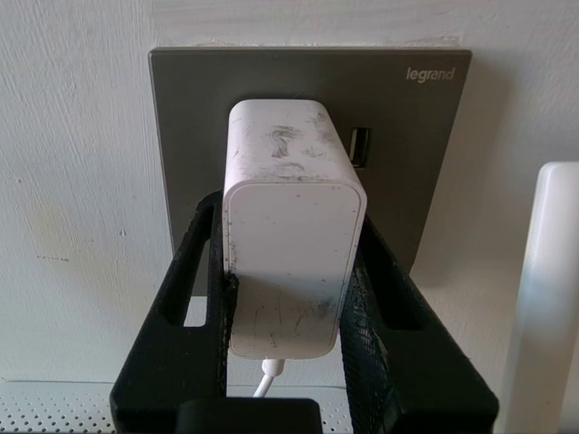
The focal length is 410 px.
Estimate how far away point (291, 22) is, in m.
0.123
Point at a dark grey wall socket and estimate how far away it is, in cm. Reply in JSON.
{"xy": [386, 91], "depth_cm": 12.1}
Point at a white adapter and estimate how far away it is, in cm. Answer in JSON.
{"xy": [294, 195], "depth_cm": 8.6}
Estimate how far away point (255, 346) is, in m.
0.112
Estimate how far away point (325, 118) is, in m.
0.114
